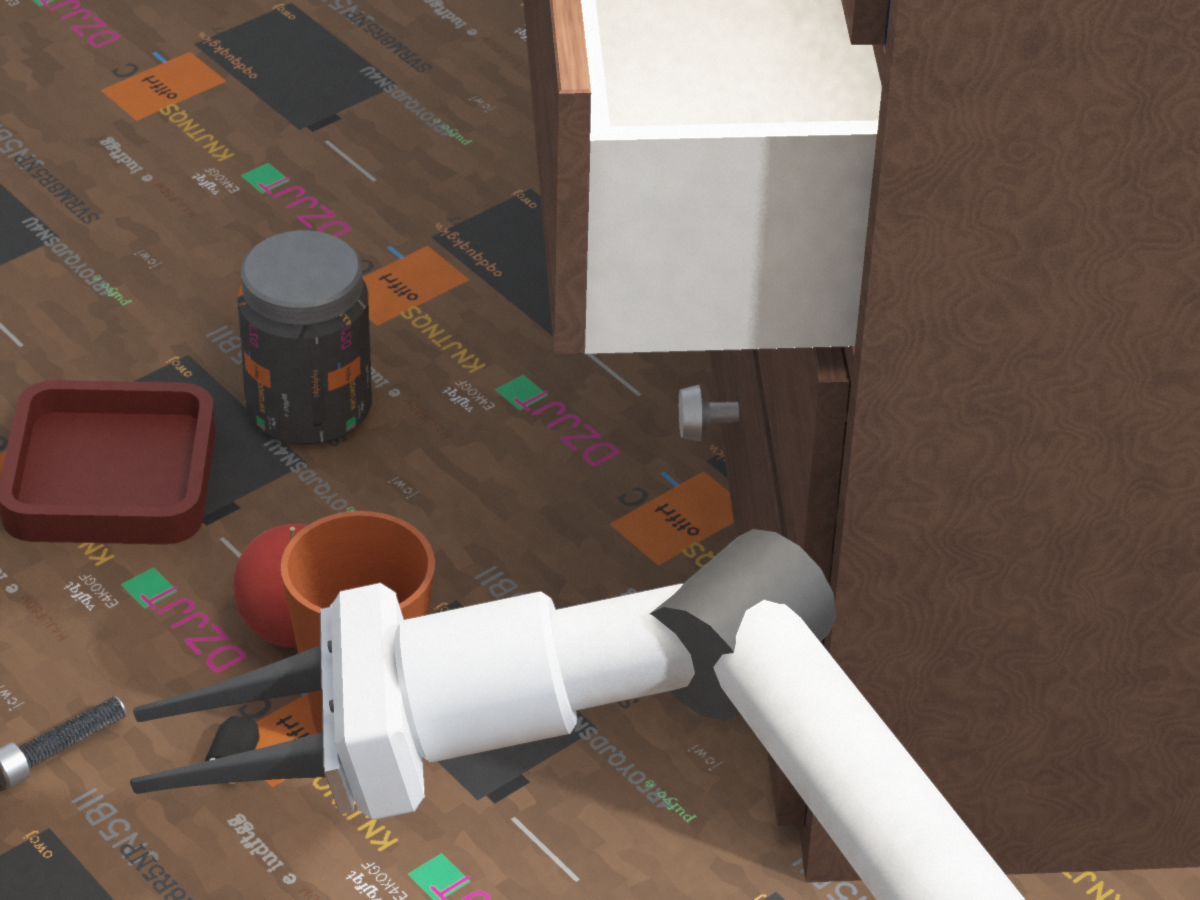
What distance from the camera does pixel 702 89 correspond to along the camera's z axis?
1341 mm

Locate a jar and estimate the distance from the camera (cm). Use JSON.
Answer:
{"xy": [305, 337], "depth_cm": 156.2}

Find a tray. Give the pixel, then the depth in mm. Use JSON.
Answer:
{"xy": [108, 462], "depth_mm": 1600}

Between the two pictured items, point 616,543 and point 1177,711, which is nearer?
point 1177,711

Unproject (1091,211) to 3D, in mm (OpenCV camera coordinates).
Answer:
(183, -89, 1156)

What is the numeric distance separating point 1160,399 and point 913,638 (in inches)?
6.17

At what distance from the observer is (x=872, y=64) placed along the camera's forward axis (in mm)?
1358

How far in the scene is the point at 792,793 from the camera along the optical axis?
4.592 feet

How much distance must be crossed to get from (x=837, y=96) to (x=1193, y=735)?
12.57 inches

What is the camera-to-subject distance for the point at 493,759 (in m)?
1.461

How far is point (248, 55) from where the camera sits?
1871 mm

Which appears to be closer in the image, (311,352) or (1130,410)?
(1130,410)

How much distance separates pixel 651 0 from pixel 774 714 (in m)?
0.395

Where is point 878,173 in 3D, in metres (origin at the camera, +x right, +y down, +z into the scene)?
(0.102, -0.101, 1.141)

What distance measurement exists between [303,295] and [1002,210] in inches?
19.74

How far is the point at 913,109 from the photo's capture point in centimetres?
111.8

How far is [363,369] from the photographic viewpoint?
1.602 metres

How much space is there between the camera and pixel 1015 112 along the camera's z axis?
1.122 m

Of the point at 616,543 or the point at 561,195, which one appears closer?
the point at 561,195
